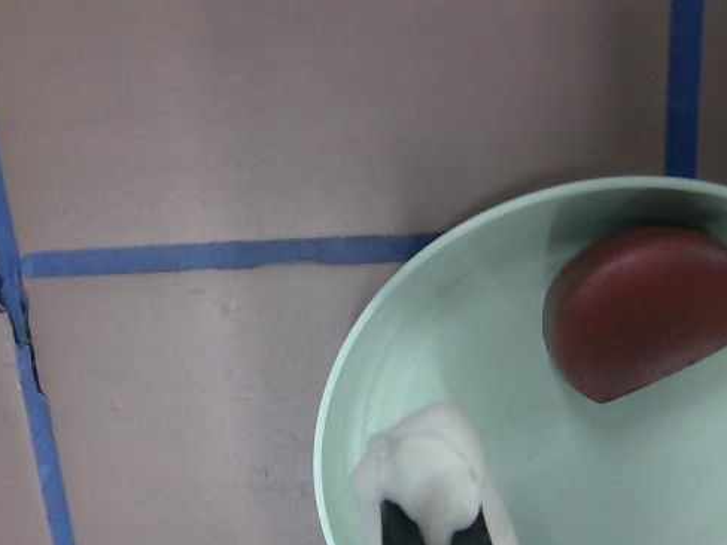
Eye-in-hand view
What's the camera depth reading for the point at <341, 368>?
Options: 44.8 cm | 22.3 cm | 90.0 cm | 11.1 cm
22.3 cm
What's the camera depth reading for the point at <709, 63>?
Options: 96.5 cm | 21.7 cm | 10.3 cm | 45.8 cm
21.7 cm
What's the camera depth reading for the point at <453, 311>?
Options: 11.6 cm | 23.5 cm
23.5 cm
